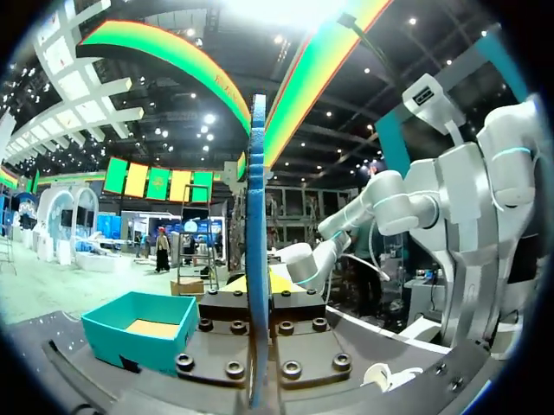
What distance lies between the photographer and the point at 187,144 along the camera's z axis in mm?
6104

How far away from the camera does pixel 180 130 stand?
5394mm

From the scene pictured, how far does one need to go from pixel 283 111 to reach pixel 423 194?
195.01 inches

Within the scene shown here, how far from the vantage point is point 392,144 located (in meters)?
1.936

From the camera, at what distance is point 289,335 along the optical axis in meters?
0.062

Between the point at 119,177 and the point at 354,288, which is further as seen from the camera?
the point at 119,177

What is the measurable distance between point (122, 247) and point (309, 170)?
8.173 meters

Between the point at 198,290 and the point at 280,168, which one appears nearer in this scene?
the point at 198,290

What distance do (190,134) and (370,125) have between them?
6.552 m

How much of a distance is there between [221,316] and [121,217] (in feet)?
26.007

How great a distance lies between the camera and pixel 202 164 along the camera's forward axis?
7.249m

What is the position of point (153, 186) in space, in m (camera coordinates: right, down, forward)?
(-4.671, -0.825, 6.201)

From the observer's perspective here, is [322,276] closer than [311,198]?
Yes

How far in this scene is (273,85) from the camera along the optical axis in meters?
4.488

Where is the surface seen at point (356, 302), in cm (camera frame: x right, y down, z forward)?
(132.7, 148.5, 235.5)

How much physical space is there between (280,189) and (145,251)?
5993mm

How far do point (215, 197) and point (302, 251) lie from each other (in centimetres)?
715.1

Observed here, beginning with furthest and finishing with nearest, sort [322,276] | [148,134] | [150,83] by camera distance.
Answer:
[148,134], [150,83], [322,276]

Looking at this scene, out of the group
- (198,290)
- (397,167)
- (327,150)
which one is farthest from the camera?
(327,150)

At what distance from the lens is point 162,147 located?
19.591ft

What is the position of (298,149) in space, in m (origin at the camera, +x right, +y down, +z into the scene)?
(1.050, -2.237, 6.788)

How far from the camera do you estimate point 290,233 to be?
2527 mm

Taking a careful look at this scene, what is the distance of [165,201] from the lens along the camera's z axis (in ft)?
20.522
